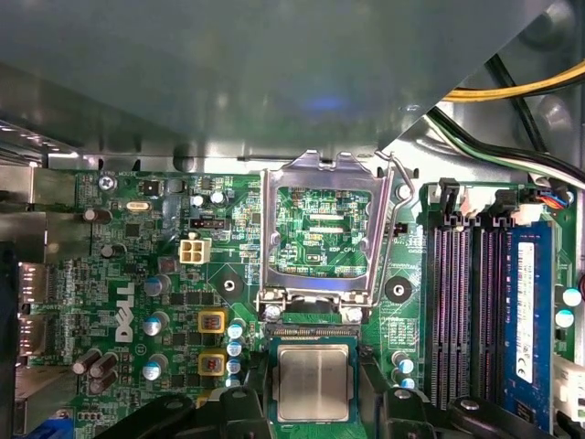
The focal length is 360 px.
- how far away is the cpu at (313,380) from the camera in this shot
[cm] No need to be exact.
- 15cm
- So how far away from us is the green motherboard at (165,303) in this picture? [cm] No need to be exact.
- 16cm
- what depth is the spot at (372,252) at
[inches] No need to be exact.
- 6in
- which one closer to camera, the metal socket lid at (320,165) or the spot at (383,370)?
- the metal socket lid at (320,165)
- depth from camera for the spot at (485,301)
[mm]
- 155mm
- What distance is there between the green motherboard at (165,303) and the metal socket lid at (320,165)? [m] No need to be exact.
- 0.09m
